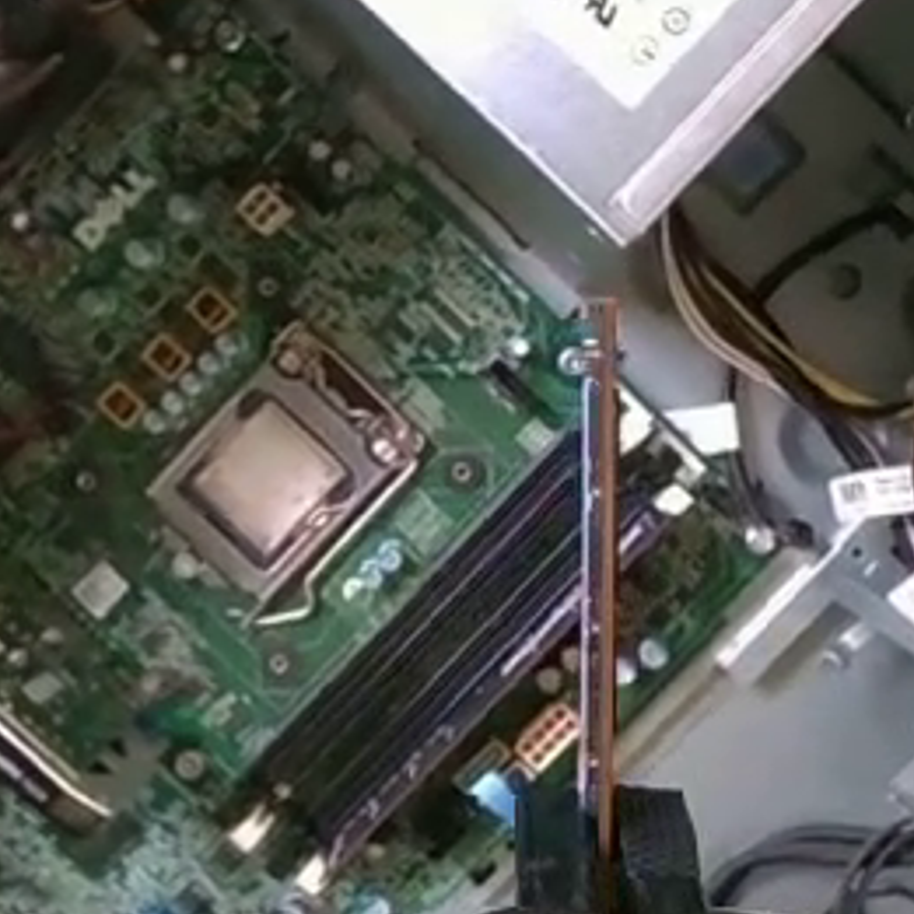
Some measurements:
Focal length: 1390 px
1. Could you tell me the width of the processor socket? I need it in inches. No need to be exact.
about 3 inches
2. Give the depth of the motherboard relative to the camera. I need it in inches. No need to be exact.
about 15 inches
3. What depth would a depth sensor at the camera report for the processor socket? I need it in inches. No need to be exact.
about 15 inches
